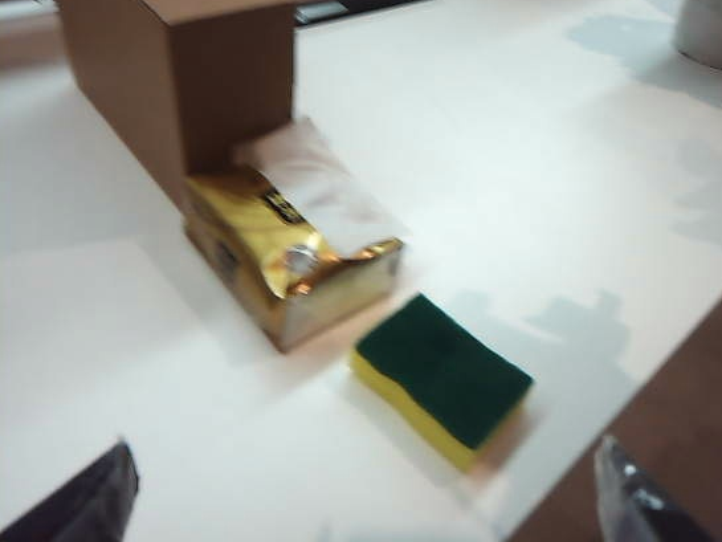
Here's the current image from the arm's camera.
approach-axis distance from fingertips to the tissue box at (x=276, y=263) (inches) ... 10.3
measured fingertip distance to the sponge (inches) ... 11.5
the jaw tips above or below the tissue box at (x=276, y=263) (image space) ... below
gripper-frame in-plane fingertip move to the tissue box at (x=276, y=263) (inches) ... left 3.5, then down 5.1
